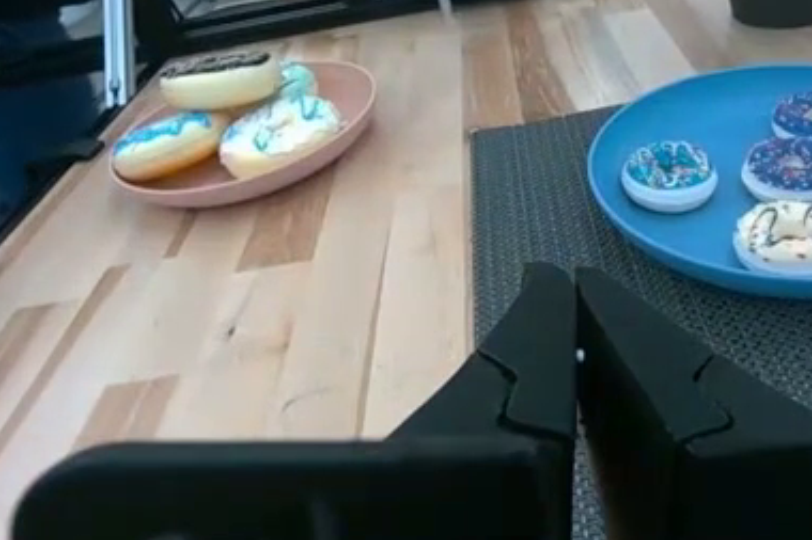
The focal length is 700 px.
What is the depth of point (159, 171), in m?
0.453
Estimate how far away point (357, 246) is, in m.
0.389
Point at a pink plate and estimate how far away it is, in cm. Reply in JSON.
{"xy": [225, 184], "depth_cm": 42.3}
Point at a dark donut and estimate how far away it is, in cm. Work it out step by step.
Position in the image: (219, 73)
Edges: (159, 81), (280, 81)
Apparent span = 280 - 159 = 121 px
True span ≈ 8.0 cm
Depth = focal length × true span / apparent span = 700 × 8.0 / 121 = 46.3 cm
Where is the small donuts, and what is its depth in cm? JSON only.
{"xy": [791, 167], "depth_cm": 35.4}
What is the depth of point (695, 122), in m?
0.414
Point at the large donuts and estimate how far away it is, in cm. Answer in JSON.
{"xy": [280, 124], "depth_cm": 44.4}
